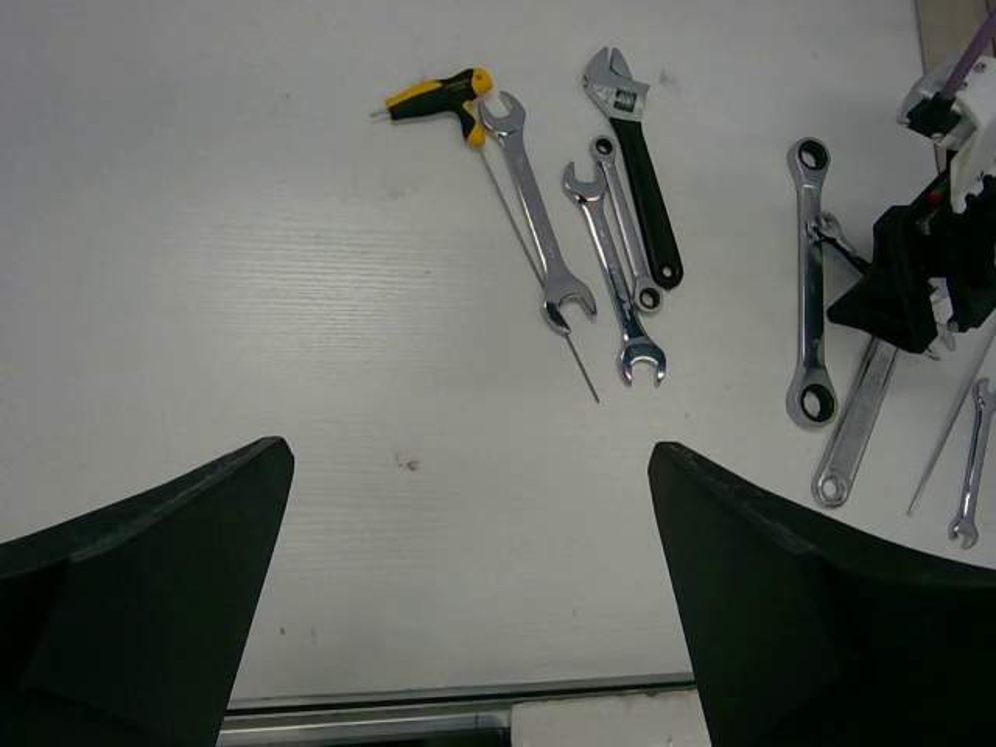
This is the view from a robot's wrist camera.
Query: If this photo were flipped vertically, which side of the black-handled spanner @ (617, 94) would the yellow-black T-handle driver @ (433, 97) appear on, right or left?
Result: left
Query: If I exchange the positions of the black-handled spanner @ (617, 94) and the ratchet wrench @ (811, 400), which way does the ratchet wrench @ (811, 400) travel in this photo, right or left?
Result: left
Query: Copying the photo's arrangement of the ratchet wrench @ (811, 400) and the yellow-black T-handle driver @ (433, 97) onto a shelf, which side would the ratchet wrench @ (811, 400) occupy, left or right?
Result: right
